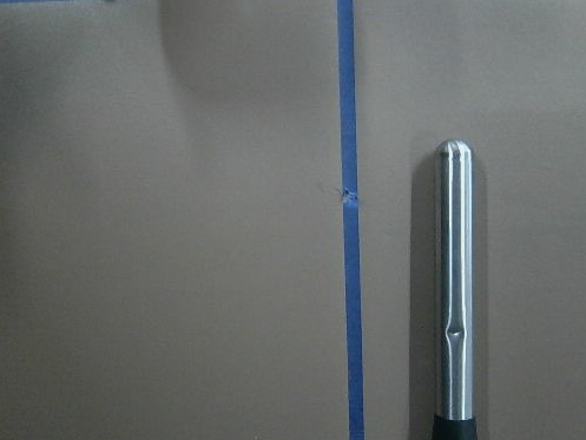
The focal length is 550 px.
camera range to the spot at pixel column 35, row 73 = 0.350 meters
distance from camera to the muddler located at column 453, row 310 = 0.340 meters
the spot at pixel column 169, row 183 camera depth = 0.353 meters
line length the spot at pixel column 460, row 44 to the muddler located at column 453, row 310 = 0.167 meters
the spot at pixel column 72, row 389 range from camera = 0.367 meters
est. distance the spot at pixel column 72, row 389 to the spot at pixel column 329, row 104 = 0.251 meters
